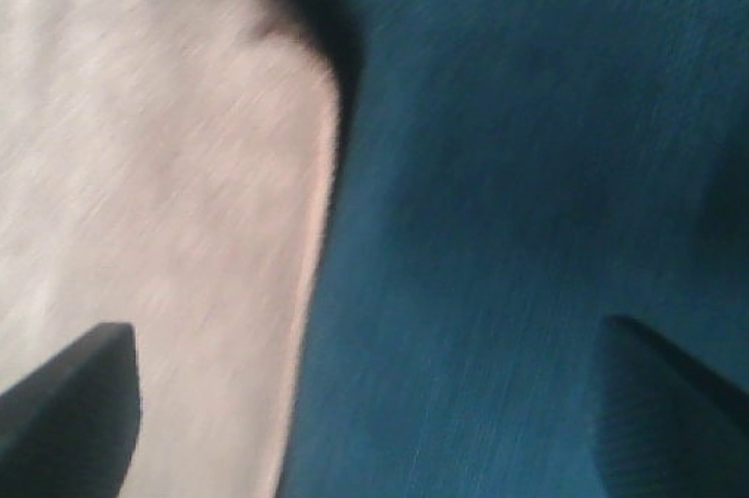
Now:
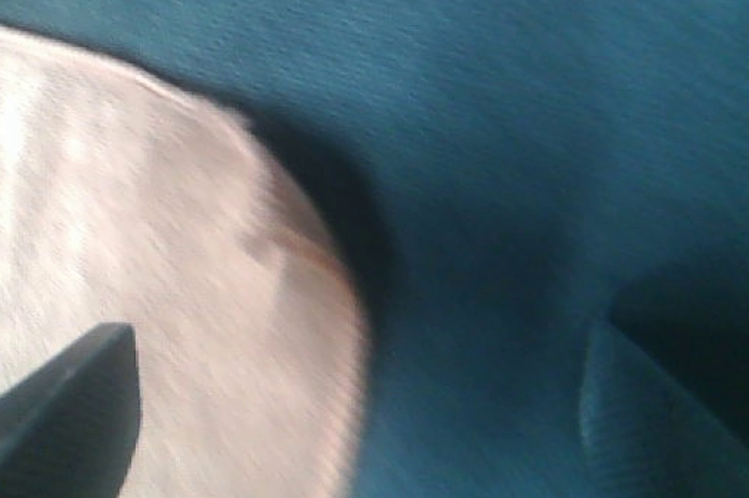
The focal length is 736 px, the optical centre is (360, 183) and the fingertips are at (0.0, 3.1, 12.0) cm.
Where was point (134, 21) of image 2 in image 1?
out of view
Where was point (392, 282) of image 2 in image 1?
[359, 73]
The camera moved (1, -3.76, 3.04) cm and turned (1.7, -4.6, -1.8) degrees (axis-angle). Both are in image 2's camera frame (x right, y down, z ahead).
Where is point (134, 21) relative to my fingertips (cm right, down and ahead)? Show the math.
In image 1: out of view, so can't triangulate
Estimated depth ≈ 15.4 cm
Right of the camera = (x − centre x) × depth / focal length = (134 − 360) × 15.4 / 736 = -4.7 cm
Down from the camera = (y − centre y) × depth / focal length = (21 − 183) × 15.4 / 736 = -3.4 cm
Offset = (right, down, depth) − fingertips = (-4.7, -3.4, 15.4) − (0.0, 3.1, 12.0) = (-4.7, -6.5, 3.4) cm
Between the fingers? no
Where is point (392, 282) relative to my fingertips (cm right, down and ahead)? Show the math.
In image 1: (359, 73)
Lens distortion: small
Corrected for the turn = (359, 73) rotated by (-1.7, 4.6, 1.8) degrees = (421, 96)
Parallax in y = 96 − 282 = -186 px
Pixels from centre = 96 − 183 = -87 px
Depth = (focal length × move down − pixels from centre × move ahead) / parallax = (736 × (-3.76) − (-87) × 3.04) / (-186) = (-2767.36 − (-264.48)) / (-186) = -2502.88 / (-186) = 13.5 cm
Right of the camera = (x − centre x) × depth / focal length = (392 − 360) × 13.5 / 736 = 0.6 cm
Down from the camera = (y − centre y) × depth / focal length = (282 − 183) × 13.5 / 736 = 1.8 cm
Offset = (right, down, depth) − fingertips = (0.6, 1.8, 13.5) − (0.0, 3.1, 12.0) = (0.6, -1.3, 1.5) cm
Between the fingers? no
